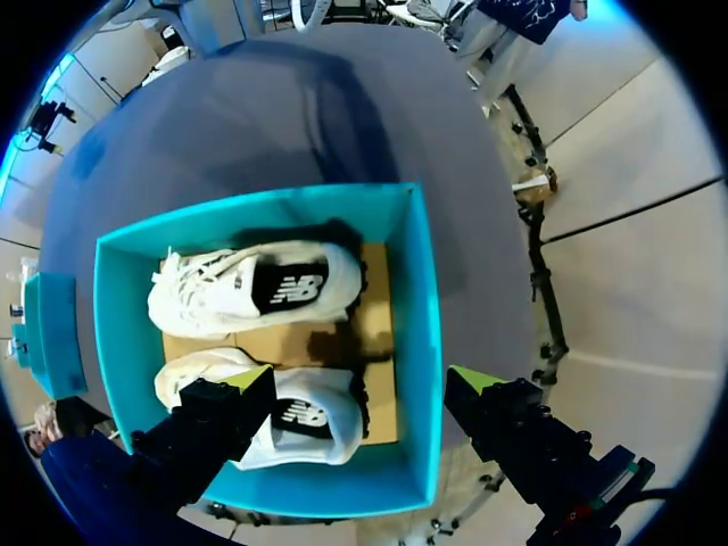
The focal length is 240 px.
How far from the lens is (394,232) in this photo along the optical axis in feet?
0.840

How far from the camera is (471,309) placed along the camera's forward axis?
313 millimetres

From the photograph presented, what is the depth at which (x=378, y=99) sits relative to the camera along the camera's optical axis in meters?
0.343

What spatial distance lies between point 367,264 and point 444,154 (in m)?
0.225

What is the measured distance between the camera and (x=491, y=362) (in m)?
0.308

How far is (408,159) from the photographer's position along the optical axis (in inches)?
13.03

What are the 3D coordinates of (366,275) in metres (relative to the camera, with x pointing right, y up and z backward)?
(0.006, 0.004, -0.303)

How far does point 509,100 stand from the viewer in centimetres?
128.8

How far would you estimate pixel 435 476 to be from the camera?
6.10 inches

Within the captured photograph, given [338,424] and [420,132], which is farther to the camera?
[420,132]

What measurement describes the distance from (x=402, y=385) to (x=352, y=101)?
0.446 meters

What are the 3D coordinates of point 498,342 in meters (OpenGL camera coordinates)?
(0.206, -0.097, -0.311)

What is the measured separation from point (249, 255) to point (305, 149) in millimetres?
215

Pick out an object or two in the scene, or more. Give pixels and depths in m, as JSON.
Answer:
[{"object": "shoebox", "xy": [422, 331], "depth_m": 0.183}]

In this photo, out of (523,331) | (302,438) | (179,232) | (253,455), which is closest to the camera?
(253,455)

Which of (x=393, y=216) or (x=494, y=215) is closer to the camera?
(x=393, y=216)

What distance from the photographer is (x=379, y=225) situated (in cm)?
25.0

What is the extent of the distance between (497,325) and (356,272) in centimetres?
24.5
